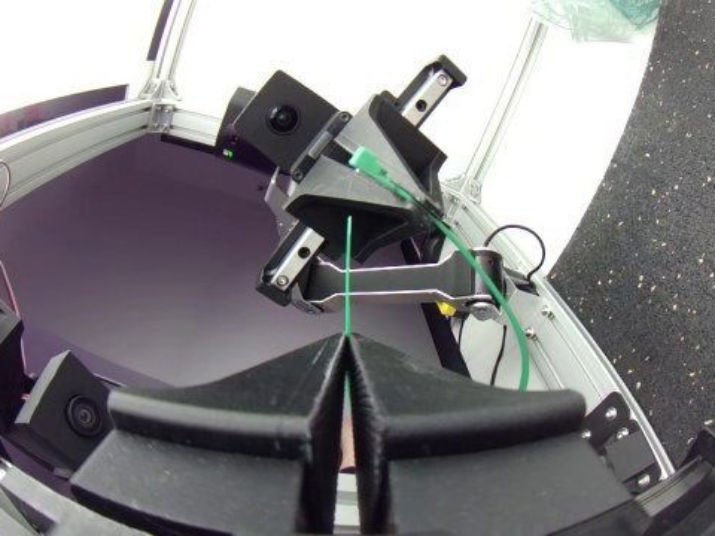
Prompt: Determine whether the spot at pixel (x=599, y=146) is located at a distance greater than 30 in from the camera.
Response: no

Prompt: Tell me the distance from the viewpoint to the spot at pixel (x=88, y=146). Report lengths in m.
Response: 0.407

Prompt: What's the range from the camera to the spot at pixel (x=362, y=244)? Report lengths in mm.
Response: 161

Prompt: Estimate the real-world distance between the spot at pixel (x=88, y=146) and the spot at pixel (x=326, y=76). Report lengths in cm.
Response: 49.6

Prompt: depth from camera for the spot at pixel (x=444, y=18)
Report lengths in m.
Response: 0.569

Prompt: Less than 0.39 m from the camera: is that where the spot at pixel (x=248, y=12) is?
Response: no

